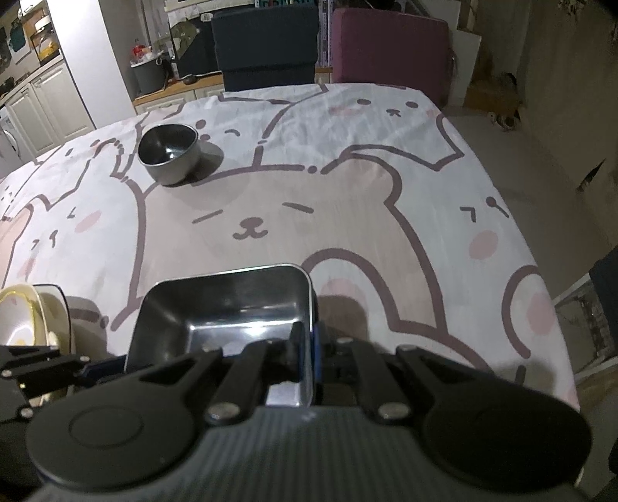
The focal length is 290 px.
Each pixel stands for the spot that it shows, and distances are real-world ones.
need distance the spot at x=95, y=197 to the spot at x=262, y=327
345 millimetres

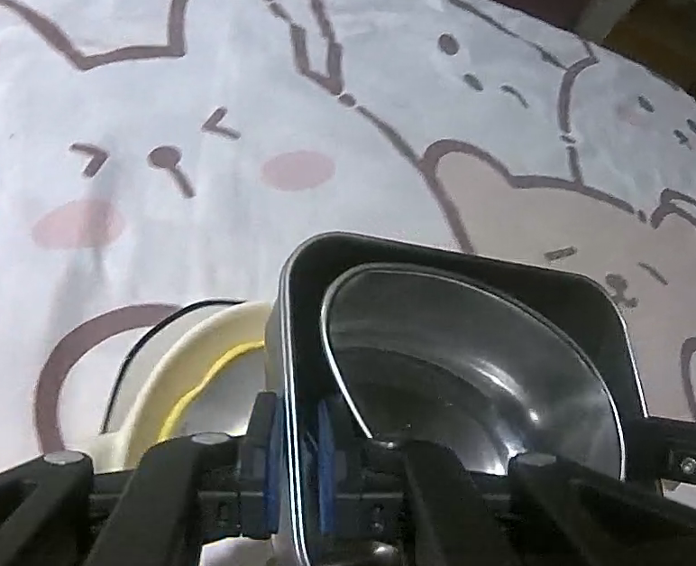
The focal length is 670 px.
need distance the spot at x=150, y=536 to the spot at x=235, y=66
389 millimetres

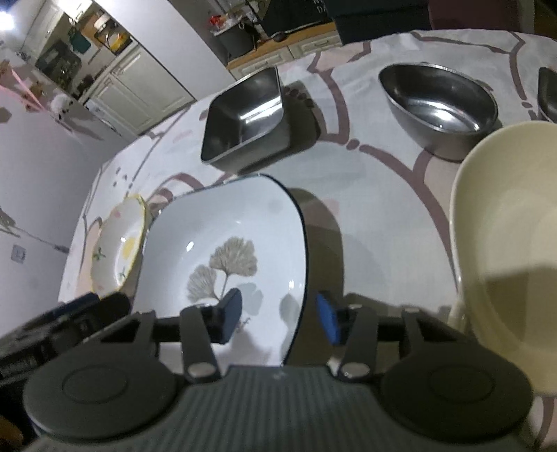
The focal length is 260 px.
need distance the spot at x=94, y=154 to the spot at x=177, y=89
1414 millimetres

